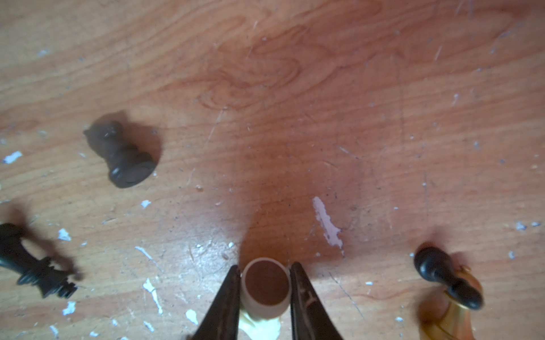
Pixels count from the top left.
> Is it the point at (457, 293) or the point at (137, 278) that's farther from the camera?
The point at (137, 278)
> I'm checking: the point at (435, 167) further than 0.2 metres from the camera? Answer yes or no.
No
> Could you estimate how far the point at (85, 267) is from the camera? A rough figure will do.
0.11 metres
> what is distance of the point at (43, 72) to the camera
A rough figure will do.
0.09 metres
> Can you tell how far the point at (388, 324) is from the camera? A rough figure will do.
0.11 metres
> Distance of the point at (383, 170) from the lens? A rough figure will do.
0.09 metres
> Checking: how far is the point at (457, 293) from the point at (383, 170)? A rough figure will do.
0.06 metres
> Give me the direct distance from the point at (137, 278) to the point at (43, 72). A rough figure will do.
0.11 metres
